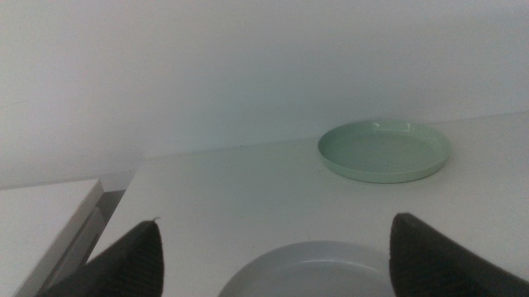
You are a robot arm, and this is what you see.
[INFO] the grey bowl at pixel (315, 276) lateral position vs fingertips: 4.6 cm right.
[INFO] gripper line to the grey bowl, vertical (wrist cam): 17.8 cm down.
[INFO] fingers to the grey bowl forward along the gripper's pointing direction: 19.9 cm.
